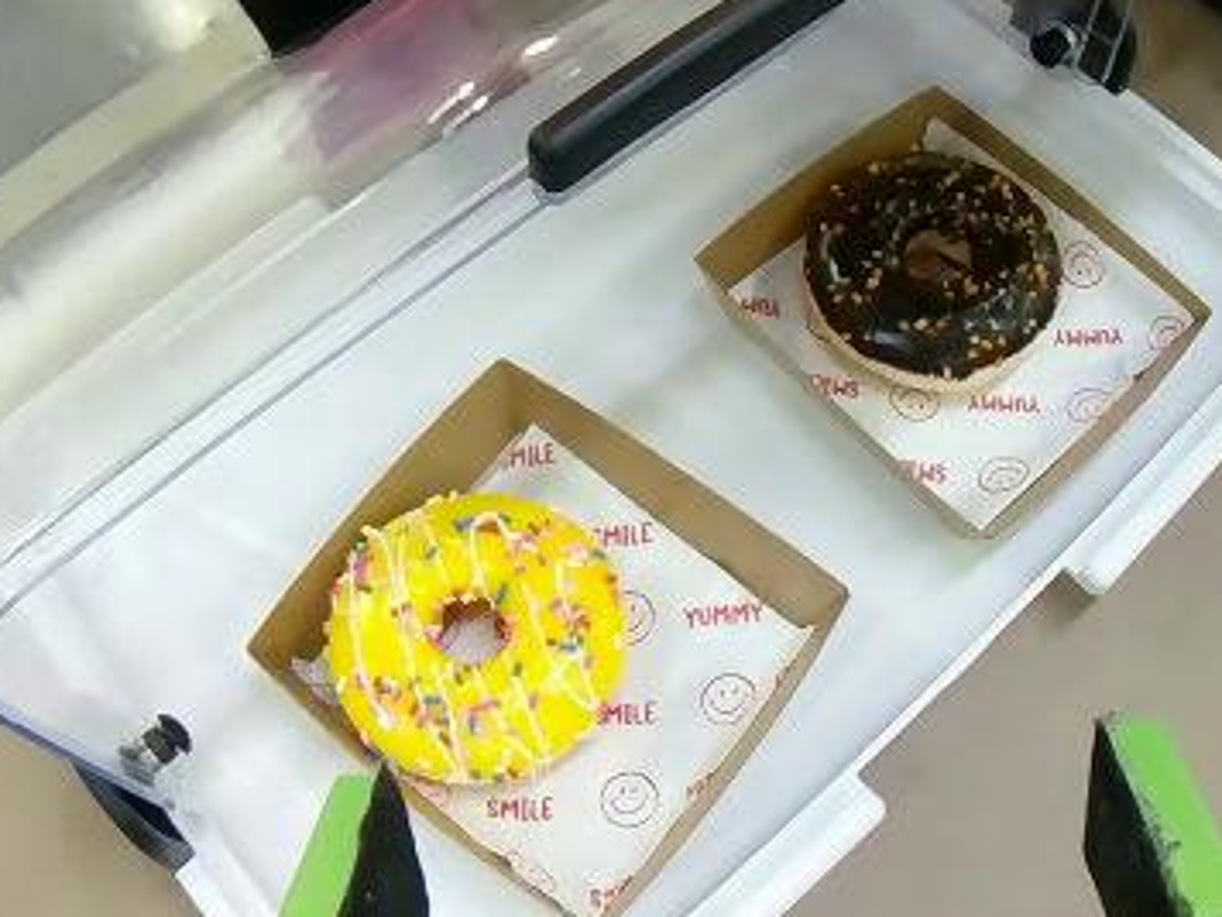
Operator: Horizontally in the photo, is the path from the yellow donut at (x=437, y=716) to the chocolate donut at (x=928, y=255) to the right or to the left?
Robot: right
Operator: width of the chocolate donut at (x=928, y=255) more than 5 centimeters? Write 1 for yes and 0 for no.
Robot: 1
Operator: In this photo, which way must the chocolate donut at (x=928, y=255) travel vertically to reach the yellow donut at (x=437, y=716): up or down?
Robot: down
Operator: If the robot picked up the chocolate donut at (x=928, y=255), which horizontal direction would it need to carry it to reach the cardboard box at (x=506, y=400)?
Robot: left
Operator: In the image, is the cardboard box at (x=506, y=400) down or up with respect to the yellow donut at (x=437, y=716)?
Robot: up
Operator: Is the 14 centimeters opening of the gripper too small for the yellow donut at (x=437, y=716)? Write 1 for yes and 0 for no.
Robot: 0
